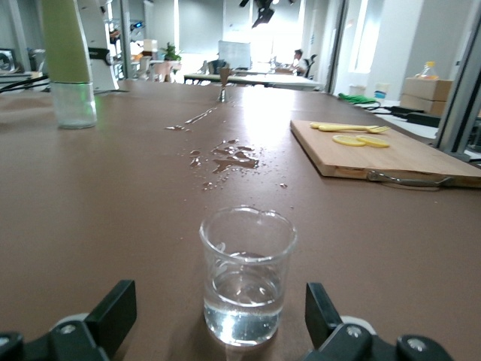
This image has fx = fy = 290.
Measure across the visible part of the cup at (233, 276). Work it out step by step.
Real size ≈ 5.5 cm
Endpoints: (205, 276), (285, 276)
Apparent size = 285 − 205 = 80 px
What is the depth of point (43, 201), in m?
0.282
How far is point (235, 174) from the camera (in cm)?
37.9
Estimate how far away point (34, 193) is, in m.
0.296
